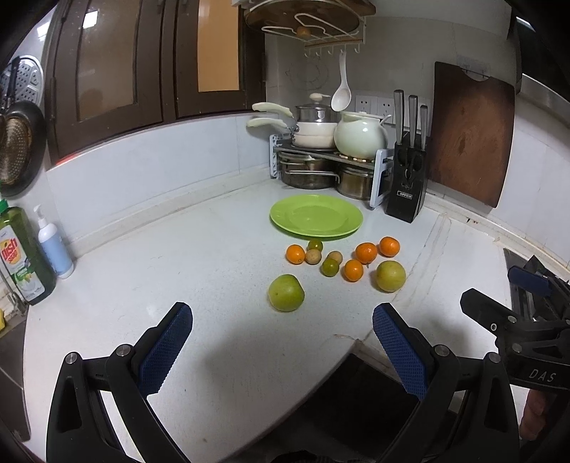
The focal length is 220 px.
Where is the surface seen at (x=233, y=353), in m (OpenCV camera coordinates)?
(-0.060, 0.136, 0.241)

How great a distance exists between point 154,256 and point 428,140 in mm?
701

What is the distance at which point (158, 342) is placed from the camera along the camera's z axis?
0.07m

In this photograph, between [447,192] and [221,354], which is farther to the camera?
[447,192]

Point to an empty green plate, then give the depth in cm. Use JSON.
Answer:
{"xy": [316, 215], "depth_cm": 53.0}

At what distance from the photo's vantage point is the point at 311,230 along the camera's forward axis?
1.548ft

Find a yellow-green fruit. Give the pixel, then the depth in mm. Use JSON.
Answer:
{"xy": [390, 276], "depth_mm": 300}

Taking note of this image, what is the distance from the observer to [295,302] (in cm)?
28.0

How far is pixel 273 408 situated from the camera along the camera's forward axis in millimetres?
183

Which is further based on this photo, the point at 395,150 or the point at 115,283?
the point at 395,150

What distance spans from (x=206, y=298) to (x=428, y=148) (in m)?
0.58

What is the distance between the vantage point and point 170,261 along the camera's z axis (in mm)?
393

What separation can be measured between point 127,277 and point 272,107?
60.6 cm

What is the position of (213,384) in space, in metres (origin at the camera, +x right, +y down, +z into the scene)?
(-0.078, 0.162, 0.203)

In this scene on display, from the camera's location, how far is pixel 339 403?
0.739ft

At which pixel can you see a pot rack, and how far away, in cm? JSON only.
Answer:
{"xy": [322, 156], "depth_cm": 59.9}

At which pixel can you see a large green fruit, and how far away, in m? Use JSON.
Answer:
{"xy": [285, 292], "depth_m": 0.277}

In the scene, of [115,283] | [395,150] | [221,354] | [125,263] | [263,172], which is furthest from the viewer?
[263,172]

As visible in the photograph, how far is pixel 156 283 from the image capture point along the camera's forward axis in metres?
0.34

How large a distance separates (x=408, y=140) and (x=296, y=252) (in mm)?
386

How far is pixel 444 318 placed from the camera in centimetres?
26.0
